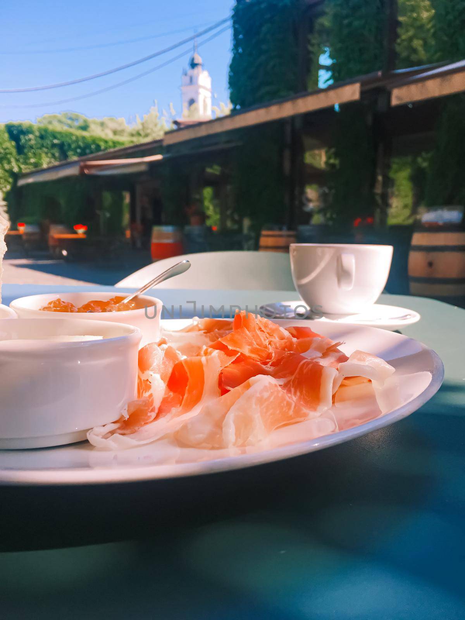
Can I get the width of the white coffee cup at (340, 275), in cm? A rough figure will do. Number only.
8
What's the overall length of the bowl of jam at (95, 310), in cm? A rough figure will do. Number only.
10
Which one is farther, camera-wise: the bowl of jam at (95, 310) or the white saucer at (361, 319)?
white saucer
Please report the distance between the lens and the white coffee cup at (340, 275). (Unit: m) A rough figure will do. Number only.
0.62
